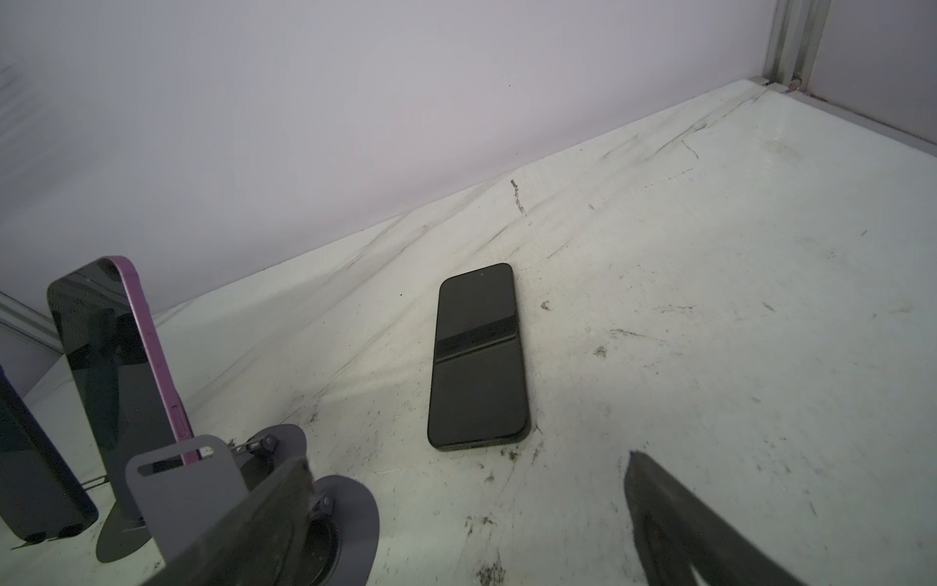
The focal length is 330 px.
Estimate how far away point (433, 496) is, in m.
0.204
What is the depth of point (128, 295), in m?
0.183
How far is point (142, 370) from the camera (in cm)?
18.7
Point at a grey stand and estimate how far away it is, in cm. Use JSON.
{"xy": [182, 492], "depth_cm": 15.0}
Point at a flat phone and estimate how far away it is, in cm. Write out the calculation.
Location: (476, 360)
Edges: (432, 361), (523, 351)
Span in pixels = √((523 - 432)² + (361 - 351)²) = 92 px
Physical span ≈ 7.3 cm
Distance = focal length · physical span / span in pixels = 330 · 7.3 / 92 = 26.2 cm
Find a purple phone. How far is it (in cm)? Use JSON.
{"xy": [121, 355], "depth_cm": 19.0}
